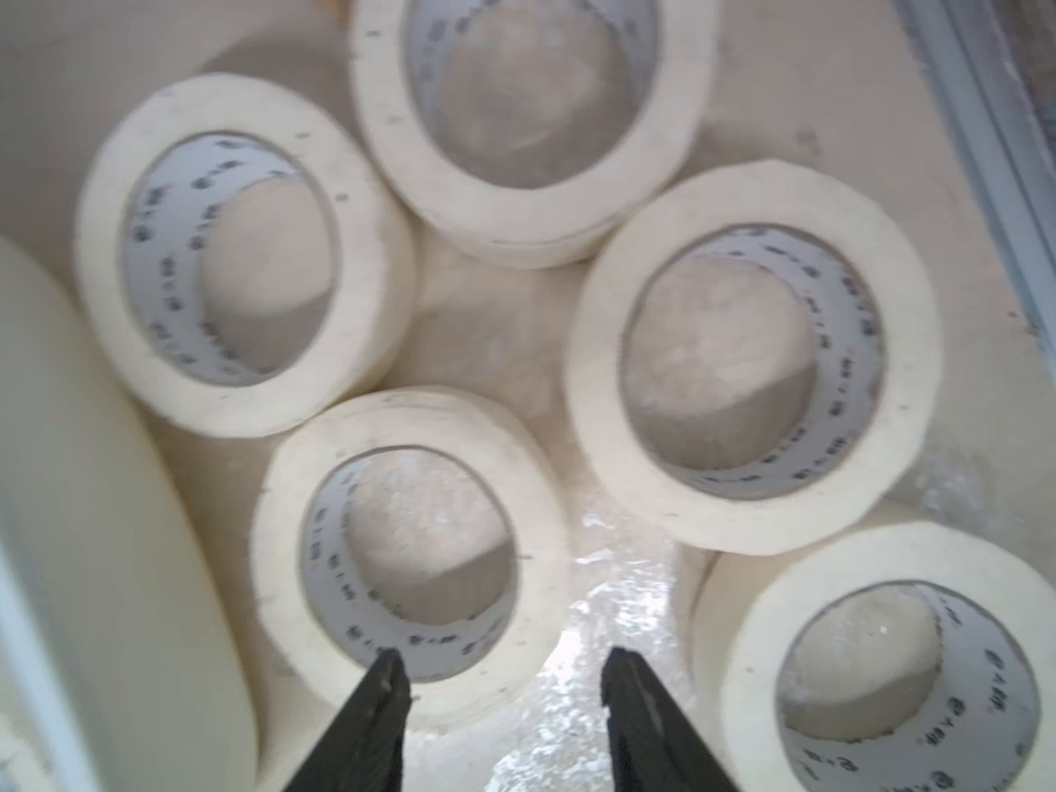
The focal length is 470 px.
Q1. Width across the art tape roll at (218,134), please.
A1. 117 mm

